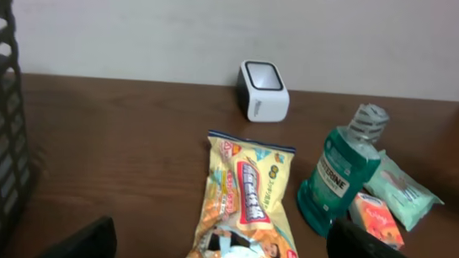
left or right the white label seen at (x=337, y=184)	right
the bottle fingertip range	25.5 cm
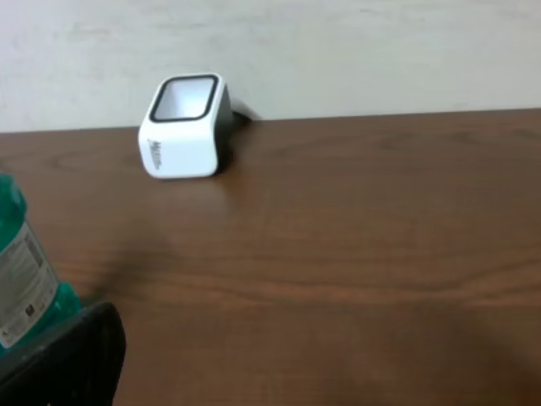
left or right the white label seen at (x=10, y=290)	left
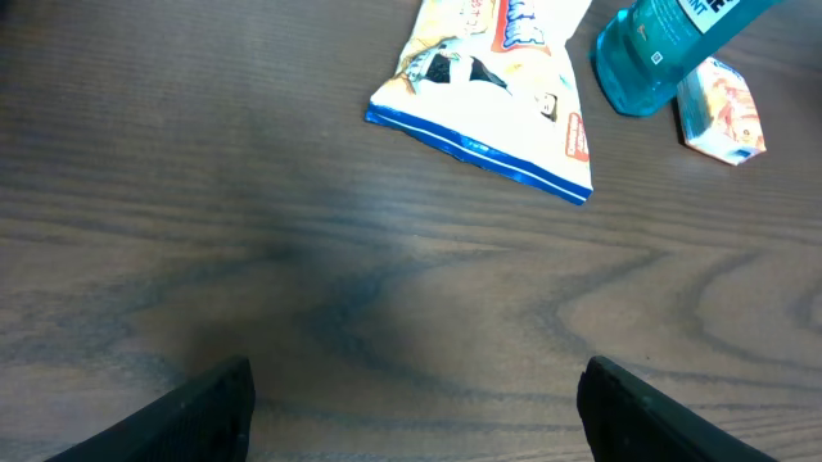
left or right the bottle	right
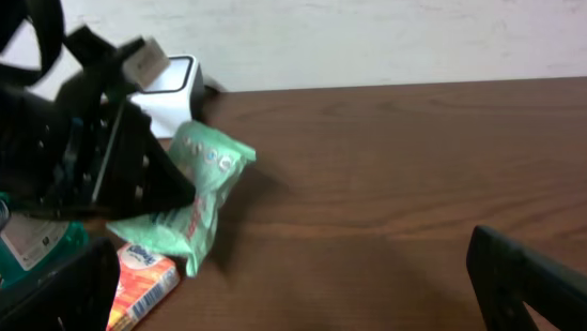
left or right the white label seen at (x=30, y=235)	left
